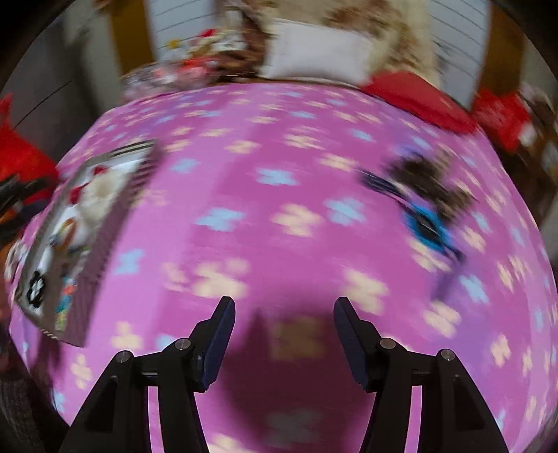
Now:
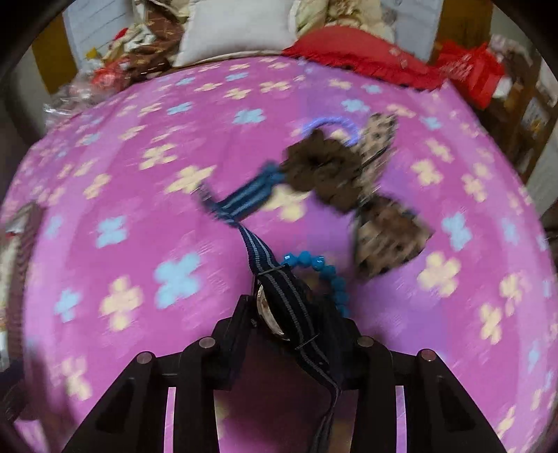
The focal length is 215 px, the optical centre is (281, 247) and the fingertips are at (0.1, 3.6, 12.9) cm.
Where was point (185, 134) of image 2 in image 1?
[318, 134]
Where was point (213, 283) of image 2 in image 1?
[374, 219]
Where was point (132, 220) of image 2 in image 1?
[297, 174]
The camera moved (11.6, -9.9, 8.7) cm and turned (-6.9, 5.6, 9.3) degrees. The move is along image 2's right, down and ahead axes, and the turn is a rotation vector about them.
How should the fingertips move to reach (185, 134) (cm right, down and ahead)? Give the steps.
Match in image 1: (318, 134)
Lens distortion: too large to triangulate
Depth ≈ 21.3 cm
Right of the camera ≈ -11.4 cm
Down from the camera ≈ -13.5 cm
Offset = (right, down, depth) - fingertips = (-11.4, -13.5, 21.3) - (0.1, 3.6, 12.9) = (-11.5, -17.1, 8.4) cm
Between the fingers? no
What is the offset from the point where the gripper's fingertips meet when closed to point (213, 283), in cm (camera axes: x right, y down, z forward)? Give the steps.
Match in image 1: (374, 219)
Lens distortion: too large to triangulate
Depth ≈ 13.8 cm
Right of the camera ≈ -4.5 cm
Down from the camera ≈ 2.4 cm
Offset = (right, down, depth) - fingertips = (-4.5, 2.4, 13.8) - (0.1, 3.6, 12.9) = (-4.6, -1.2, 0.9) cm
Between the fingers? maybe
